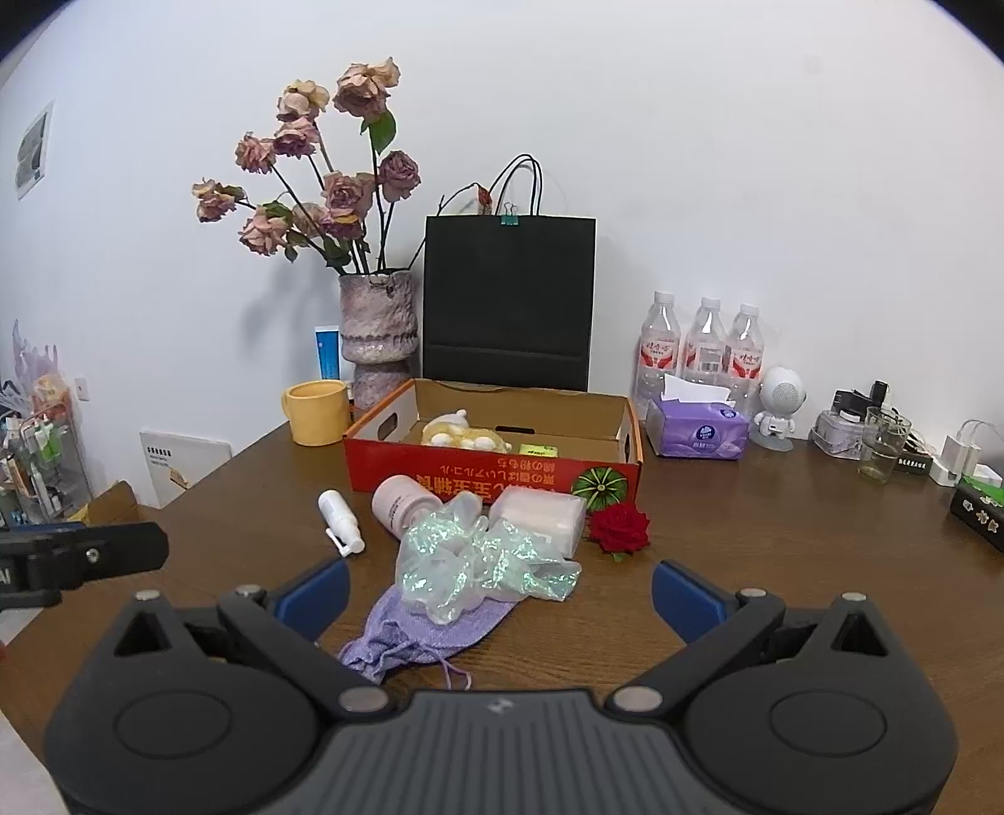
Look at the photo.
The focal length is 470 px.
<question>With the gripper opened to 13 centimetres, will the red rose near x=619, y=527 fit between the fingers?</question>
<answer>yes</answer>
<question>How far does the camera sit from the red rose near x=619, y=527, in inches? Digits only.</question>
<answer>17.1</answer>
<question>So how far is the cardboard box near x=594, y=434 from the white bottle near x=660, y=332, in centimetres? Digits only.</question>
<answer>19.5</answer>
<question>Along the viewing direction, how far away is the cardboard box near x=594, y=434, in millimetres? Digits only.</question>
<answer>683</answer>
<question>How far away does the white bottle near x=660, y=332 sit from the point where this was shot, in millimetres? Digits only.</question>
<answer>685</answer>
